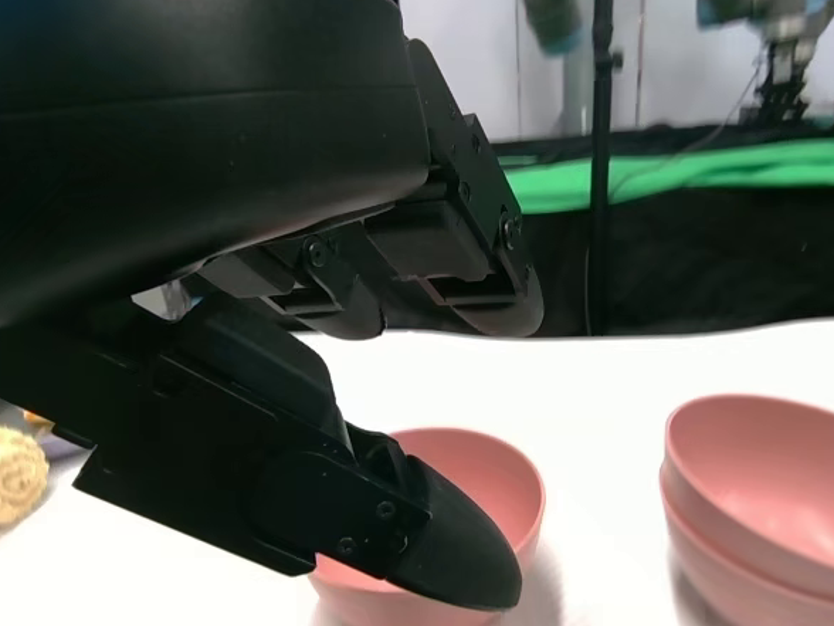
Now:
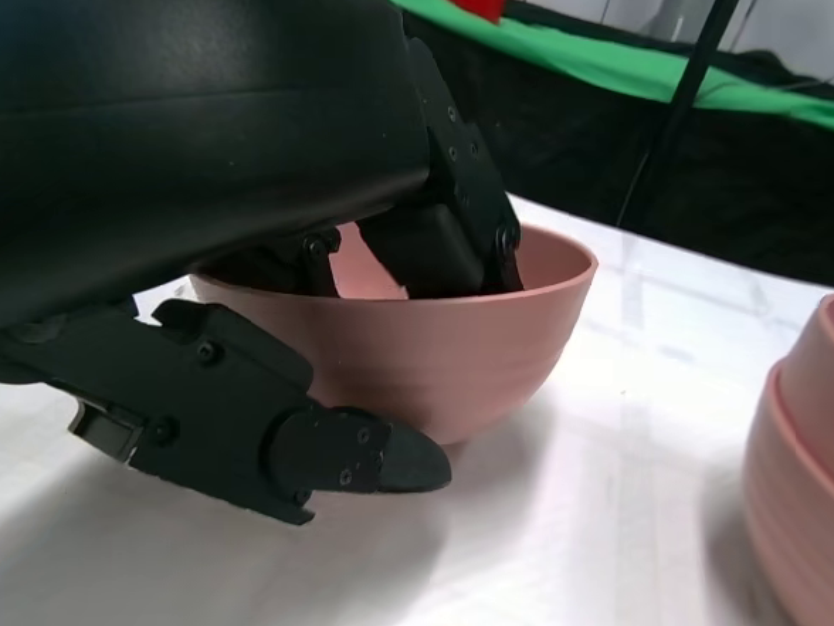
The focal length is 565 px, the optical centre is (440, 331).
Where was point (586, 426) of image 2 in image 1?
[581, 518]
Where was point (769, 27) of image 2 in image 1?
[660, 93]
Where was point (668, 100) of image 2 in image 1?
[587, 205]
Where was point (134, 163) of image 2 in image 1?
on the gripper
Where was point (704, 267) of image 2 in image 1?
[651, 346]
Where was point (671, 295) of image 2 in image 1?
[628, 383]
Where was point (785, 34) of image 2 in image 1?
[675, 90]
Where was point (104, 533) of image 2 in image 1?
out of view
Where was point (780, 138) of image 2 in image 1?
[688, 203]
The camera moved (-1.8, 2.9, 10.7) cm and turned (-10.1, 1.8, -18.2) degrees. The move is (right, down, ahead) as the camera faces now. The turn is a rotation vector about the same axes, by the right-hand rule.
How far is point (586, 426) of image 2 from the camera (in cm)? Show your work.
In image 1: (581, 518)
Lens distortion: small
Without the rotation = (581, 518) rotated by (10.1, -1.8, 18.2) degrees = (510, 443)
Parallax in x = 510 − 586 = -76 px
Pixels from centre = 510 − 440 = 70 px
Depth = (focal length × move right − pixels from centre × move ahead) / parallax = (565 × (-1.8) − 70 × 10.7) / (-76) = (-1017 − 749) / (-76) = -1766 / (-76) = 23.2 cm
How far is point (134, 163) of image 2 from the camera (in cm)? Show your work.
In image 1: it moves with the camera, so can't triangulate
Depth by eye ≈ 6.0 cm
